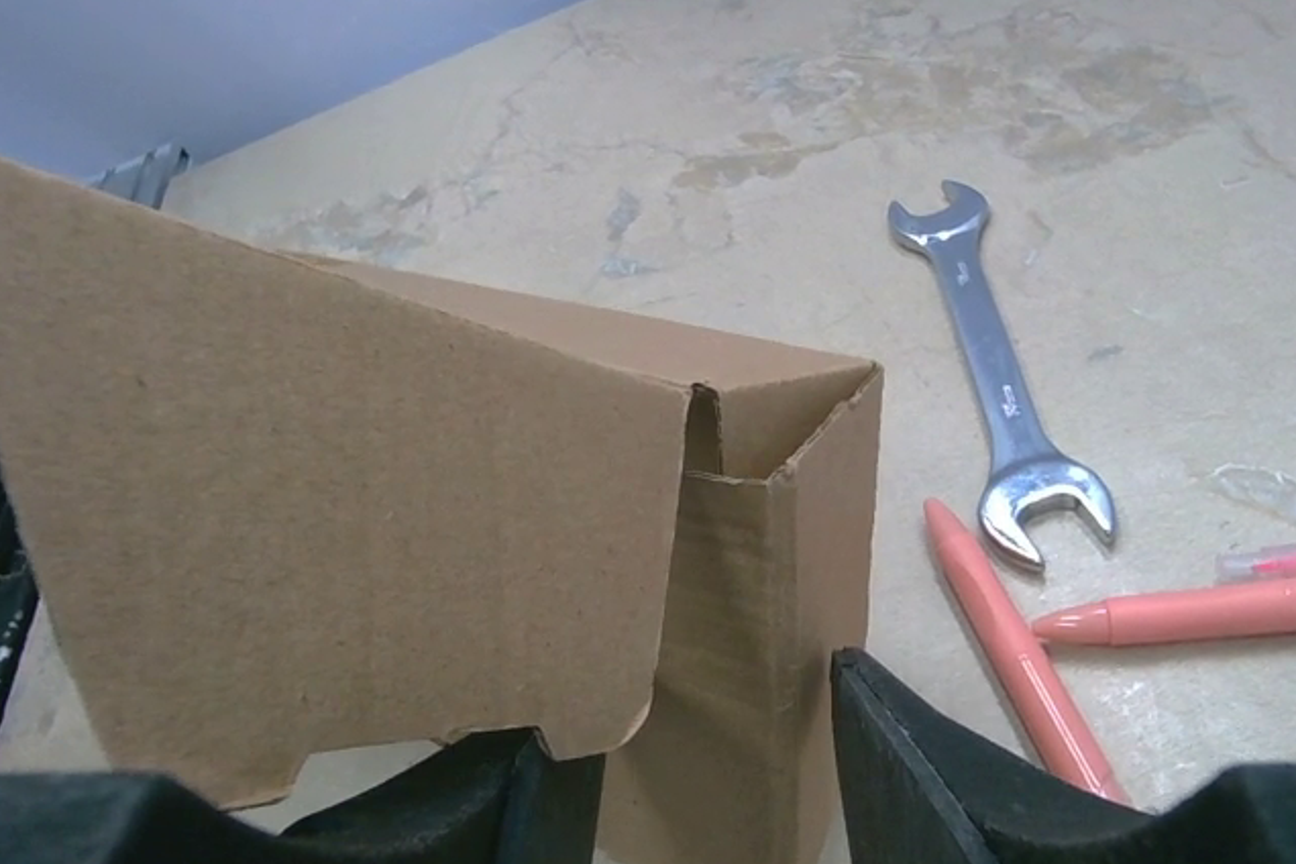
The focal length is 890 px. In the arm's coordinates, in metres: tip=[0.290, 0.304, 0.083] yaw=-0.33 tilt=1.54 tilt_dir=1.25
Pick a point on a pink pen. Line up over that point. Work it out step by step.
Pink pen: at (1060, 732)
Where the gripper would land: (720, 635)
Offset right in the image ~ 0.058 m
Offset up in the image ~ 0.005 m, after correcting for the viewing angle (in raw pixels, the point is below the landing spot)
Image right, in the arm's axes = (cos(yaw), sin(yaw)) = (cos(-0.33), sin(-0.33)) = (0.946, -0.324)
Image up, in the arm's axes = (-sin(yaw), cos(yaw)) = (0.324, 0.946)
Move = offset right * image right + offset up * image up = 0.058 * (0.946, -0.324) + 0.005 * (0.324, 0.946) = (0.056, -0.014) m
Target = tip + move = (0.290, 0.304) + (0.056, -0.014) = (0.346, 0.290) m
Length of the move = sqrt(0.056**2 + (-0.014)**2) = 0.058 m
Lined up before moving (within 0.02 m)? 0.058 >= 0.02, so no
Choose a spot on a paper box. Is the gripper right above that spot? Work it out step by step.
Paper box: at (424, 508)
Where the gripper would land: (720, 635)
Offset right in the image ~ -0.010 m
Offset up in the image ~ -0.026 m, after correcting for the viewing angle (in raw pixels, the point is above the landing spot)
Image right, in the arm's axes = (cos(yaw), sin(yaw)) = (cos(-0.33), sin(-0.33)) = (0.946, -0.324)
Image up, in the arm's axes = (-sin(yaw), cos(yaw)) = (0.324, 0.946)
Move = offset right * image right + offset up * image up = -0.010 * (0.946, -0.324) + (-0.026) * (0.324, 0.946) = (-0.018, -0.021) m
Target = tip + move = (0.290, 0.304) + (-0.018, -0.021) = (0.272, 0.283) m
Length of the move = sqrt((-0.018)**2 + (-0.021)**2) = 0.028 m
Lined up (within 0.02 m)? 0.028 >= 0.02, so no
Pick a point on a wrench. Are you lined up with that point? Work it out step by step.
Wrench: at (1042, 481)
Where the gripper would land: (720, 635)
Offset right in the image ~ 0.069 m
Offset up in the image ~ 0.076 m
Image right, in the arm's axes = (cos(yaw), sin(yaw)) = (cos(-0.33), sin(-0.33)) = (0.946, -0.324)
Image up, in the arm's axes = (-sin(yaw), cos(yaw)) = (0.324, 0.946)
Move = offset right * image right + offset up * image up = 0.069 * (0.946, -0.324) + 0.076 * (0.324, 0.946) = (0.090, 0.050) m
Target = tip + move = (0.290, 0.304) + (0.090, 0.050) = (0.380, 0.354) m
Length of the move = sqrt(0.090**2 + 0.050**2) = 0.103 m
Lined up (within 0.02 m)? 0.103 >= 0.02, so no
